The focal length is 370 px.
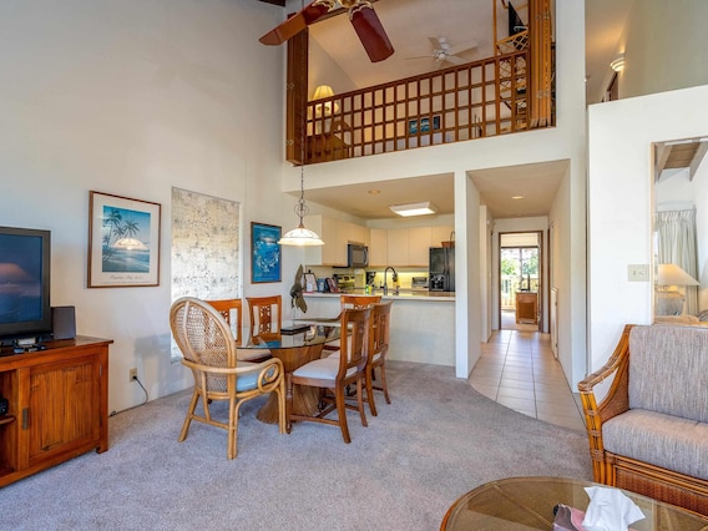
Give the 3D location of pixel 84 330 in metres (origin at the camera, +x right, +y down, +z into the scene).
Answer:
(-2.09, 0.51, 2.83)

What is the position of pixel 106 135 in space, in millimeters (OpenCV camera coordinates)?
(-2026, -1065, 2990)

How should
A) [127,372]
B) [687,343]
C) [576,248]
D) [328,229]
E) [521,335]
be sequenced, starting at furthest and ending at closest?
[521,335] → [328,229] → [576,248] → [127,372] → [687,343]

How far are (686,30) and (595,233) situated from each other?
7.36ft

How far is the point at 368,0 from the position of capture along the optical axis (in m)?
2.81

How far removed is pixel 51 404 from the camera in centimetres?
210

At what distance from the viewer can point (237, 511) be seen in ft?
5.91

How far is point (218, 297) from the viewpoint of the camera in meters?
4.15

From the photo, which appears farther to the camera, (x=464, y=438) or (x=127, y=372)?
(x=127, y=372)

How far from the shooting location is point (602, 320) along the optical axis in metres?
2.69

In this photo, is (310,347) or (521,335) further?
(521,335)

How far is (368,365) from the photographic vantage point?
304 cm

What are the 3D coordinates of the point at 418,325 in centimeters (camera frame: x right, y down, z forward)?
(83, 78, 489)

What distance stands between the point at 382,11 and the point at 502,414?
5.22 metres

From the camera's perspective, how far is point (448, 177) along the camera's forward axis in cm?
447

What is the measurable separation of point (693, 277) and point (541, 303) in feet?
18.6

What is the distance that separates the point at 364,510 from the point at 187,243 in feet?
9.74

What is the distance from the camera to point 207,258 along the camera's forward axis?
4.00 meters

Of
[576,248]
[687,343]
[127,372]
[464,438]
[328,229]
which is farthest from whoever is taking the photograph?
[328,229]

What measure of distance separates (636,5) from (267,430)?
6.38m

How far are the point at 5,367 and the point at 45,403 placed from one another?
0.32 metres

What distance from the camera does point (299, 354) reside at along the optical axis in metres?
2.90

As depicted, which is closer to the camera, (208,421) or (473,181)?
(208,421)
